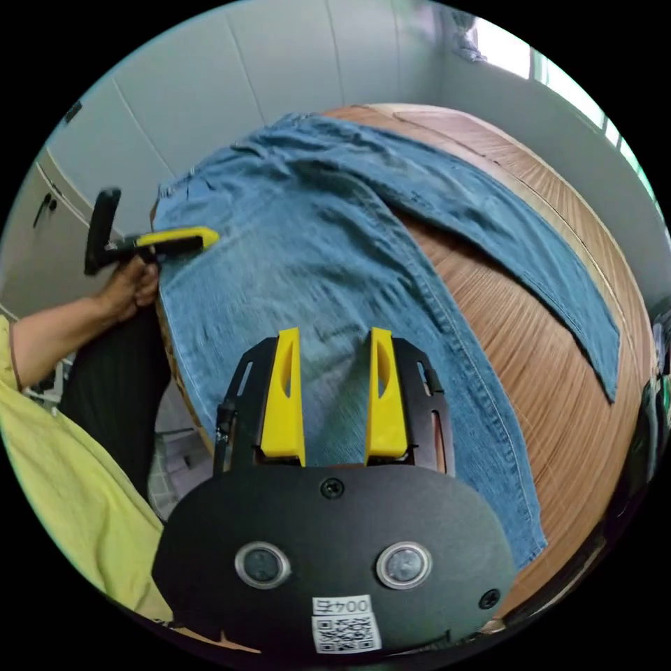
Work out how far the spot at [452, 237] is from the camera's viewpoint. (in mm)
approximately 207 millimeters
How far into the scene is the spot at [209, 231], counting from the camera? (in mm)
approximately 230 millimeters
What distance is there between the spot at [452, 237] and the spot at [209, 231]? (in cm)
approximately 33.9 centimeters
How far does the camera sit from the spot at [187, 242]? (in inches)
approximately 8.5 inches
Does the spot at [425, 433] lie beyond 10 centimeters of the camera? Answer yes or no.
no
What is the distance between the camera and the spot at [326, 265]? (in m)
approximately 0.204 meters
